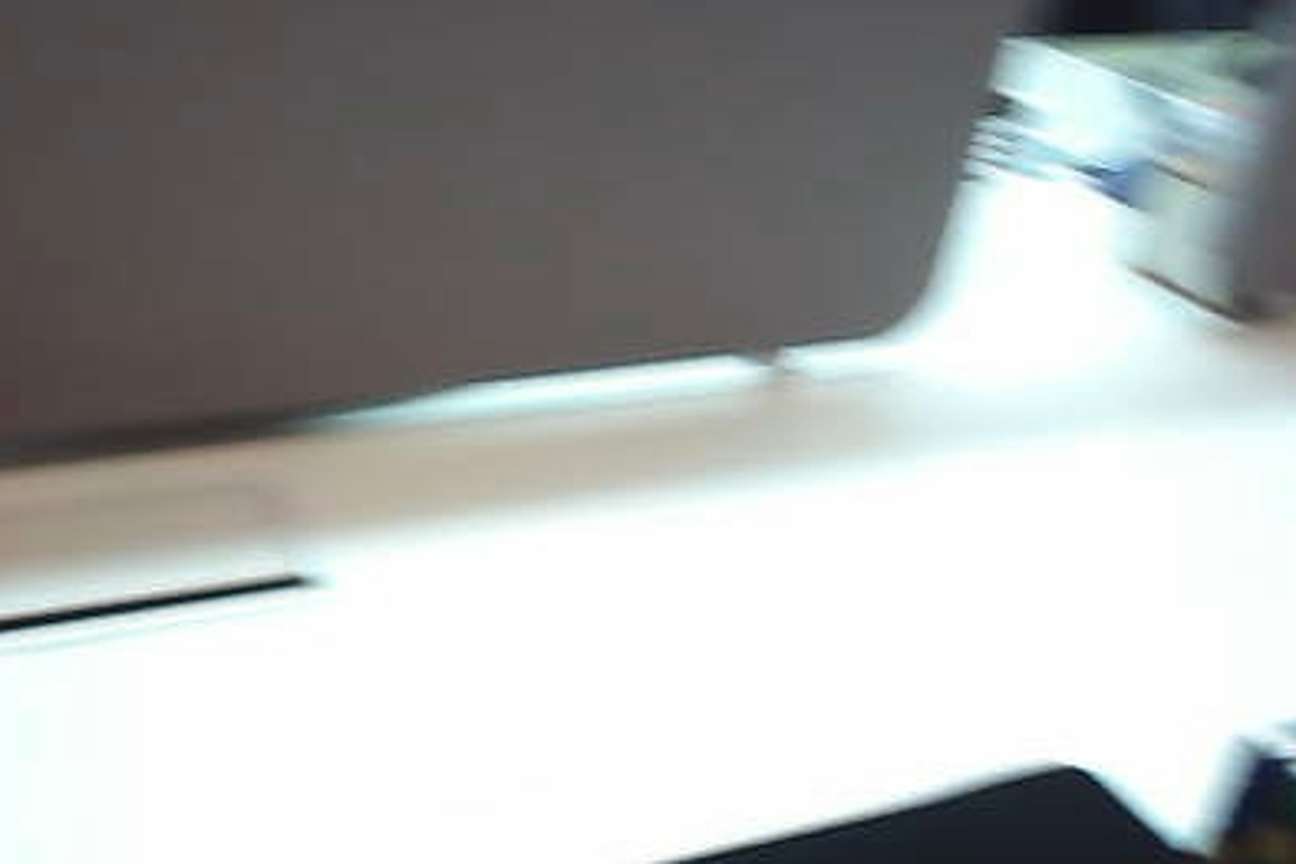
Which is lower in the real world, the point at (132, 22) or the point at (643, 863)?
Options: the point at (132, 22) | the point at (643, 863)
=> the point at (643, 863)
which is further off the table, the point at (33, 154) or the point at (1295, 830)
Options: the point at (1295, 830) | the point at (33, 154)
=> the point at (33, 154)
